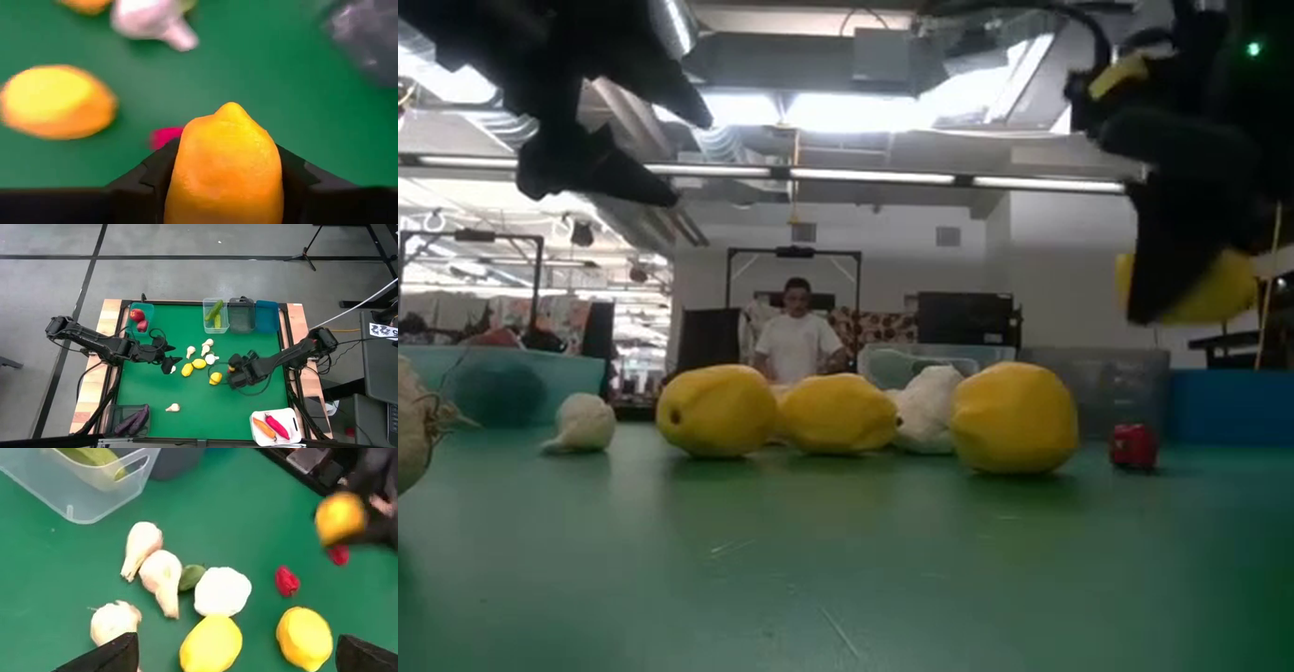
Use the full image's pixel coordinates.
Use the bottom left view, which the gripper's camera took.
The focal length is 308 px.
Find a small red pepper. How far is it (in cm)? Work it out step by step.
Position in the image: (286, 579)
Edge pixels: (276, 572), (296, 592)
Span in pixels = √((296 - 276)² + (592 - 572)²) = 28 px
Physical span ≈ 3.6 cm
Distance = focal length · physical span / span in pixels = 308 · 3.6 / 28 = 39.6 cm
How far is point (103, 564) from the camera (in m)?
0.316
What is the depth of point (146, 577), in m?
0.305
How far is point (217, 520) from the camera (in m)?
0.429
